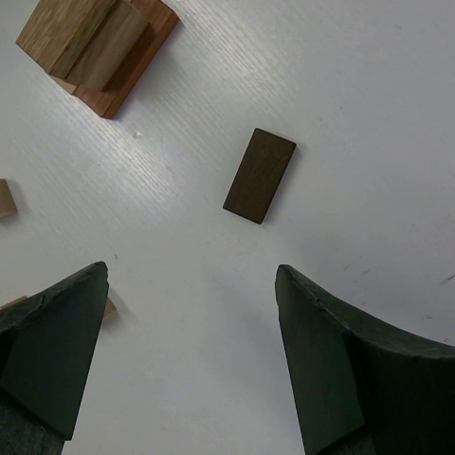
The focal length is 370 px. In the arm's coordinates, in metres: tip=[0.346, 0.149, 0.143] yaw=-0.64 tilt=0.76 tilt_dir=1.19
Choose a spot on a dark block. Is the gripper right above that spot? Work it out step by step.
Dark block: at (260, 174)
Spot straight below the gripper: (241, 225)
Error right in the image ≈ 0.015 m
Error up in the image ≈ 0.037 m
Image right, in the arm's axes = (cos(yaw), sin(yaw)) = (cos(-0.64), sin(-0.64)) = (0.802, -0.597)
Image up, in the arm's axes = (-sin(yaw), cos(yaw)) = (0.597, 0.802)
Move = error right · image right + error up · image up = 0.015 · (0.802, -0.597) + 0.037 · (0.597, 0.802) = (0.034, 0.021) m
New position = tip + move = (0.346, 0.149) + (0.034, 0.021) = (0.380, 0.170) m
Distance to move = √(0.034² + 0.021²) = 0.040 m
Lined up (within 0.02 m)? 0.040 ≥ 0.02, so no
